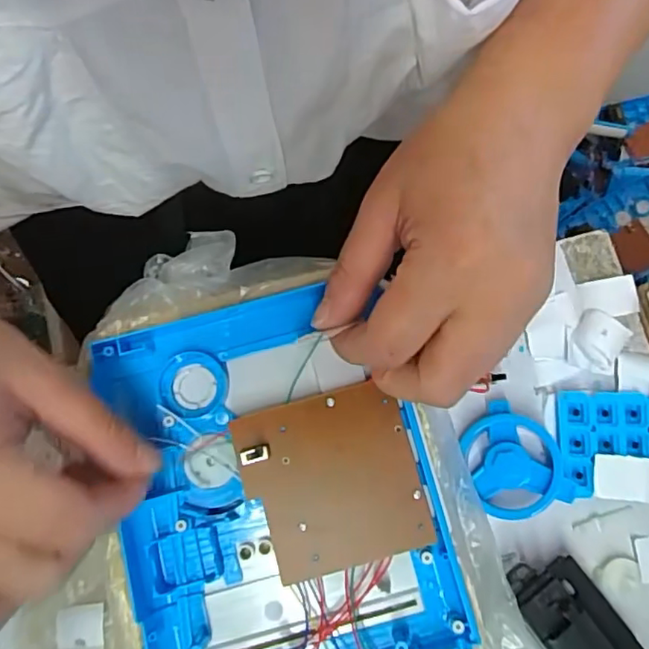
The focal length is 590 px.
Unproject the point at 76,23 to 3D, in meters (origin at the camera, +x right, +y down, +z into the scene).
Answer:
(-0.083, -0.101, 0.199)

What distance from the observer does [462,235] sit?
0.203 meters

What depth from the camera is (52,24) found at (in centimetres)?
19.7

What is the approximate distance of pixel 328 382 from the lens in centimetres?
27.1

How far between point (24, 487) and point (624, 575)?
26.0 cm

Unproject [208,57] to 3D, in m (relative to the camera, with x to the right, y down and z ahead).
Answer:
(-0.043, -0.099, 0.218)

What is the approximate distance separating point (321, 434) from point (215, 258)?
10.0 cm

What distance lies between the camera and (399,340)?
214mm

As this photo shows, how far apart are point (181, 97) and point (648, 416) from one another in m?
0.258

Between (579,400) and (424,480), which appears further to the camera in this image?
(579,400)

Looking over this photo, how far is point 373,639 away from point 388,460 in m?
0.074

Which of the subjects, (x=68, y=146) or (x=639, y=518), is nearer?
(x=68, y=146)

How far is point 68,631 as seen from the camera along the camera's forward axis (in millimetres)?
261

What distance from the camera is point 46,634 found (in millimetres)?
260

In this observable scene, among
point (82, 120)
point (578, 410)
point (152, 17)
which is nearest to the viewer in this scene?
point (152, 17)

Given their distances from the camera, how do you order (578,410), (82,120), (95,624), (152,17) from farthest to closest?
(578,410), (95,624), (82,120), (152,17)

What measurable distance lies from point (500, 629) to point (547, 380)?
119mm

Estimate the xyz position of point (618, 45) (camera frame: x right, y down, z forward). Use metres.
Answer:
(0.122, -0.116, 0.244)

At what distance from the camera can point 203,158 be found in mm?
254

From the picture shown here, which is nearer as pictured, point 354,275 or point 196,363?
point 354,275

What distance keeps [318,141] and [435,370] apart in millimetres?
128

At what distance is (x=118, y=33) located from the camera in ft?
0.673

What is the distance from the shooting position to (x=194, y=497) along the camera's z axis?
0.263m
